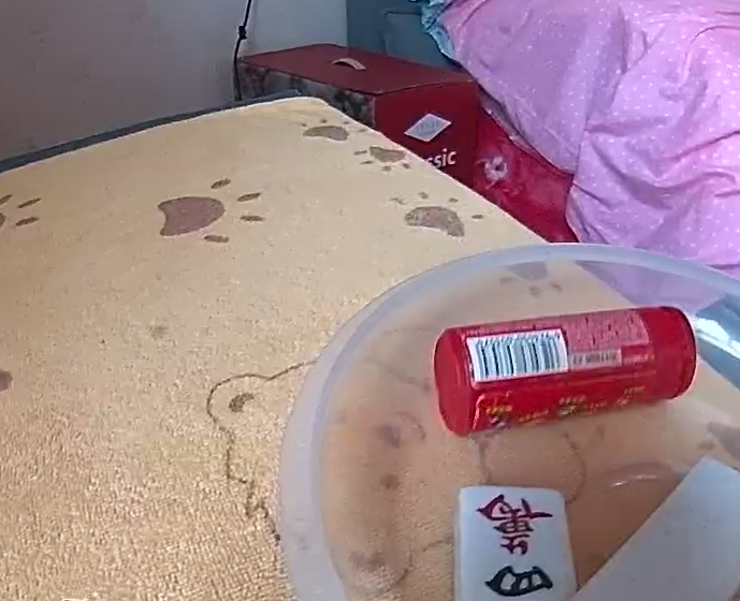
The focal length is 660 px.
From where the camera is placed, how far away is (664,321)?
219 millimetres

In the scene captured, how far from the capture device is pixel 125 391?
0.728 feet

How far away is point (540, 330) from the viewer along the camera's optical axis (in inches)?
8.17

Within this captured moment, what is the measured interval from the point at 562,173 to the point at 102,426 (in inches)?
45.72

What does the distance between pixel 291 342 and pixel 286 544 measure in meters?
0.116

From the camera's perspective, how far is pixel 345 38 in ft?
5.439

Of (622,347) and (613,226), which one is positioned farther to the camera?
(613,226)

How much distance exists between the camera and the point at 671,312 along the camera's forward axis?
22.3cm

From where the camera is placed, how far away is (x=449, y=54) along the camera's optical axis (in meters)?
1.420

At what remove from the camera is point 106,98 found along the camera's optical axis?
55.10 inches

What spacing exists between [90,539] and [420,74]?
1285mm

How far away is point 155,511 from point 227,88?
4.972 ft

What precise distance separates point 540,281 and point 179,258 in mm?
160

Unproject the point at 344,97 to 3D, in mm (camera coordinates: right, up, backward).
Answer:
(-47, 388, -1217)

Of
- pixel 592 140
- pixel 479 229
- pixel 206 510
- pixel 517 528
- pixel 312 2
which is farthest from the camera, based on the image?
pixel 312 2

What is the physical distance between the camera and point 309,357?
0.241 meters

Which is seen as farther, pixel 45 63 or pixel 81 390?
pixel 45 63

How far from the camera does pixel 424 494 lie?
0.190 metres

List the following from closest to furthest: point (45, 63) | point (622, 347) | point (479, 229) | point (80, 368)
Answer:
point (622, 347) < point (80, 368) < point (479, 229) < point (45, 63)

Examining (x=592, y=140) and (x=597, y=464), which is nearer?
(x=597, y=464)

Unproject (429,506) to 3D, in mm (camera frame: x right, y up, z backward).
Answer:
(17, -60, -187)

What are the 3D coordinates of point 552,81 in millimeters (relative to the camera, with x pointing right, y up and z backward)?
(341, 428, -1186)

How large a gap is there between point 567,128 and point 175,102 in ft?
2.926
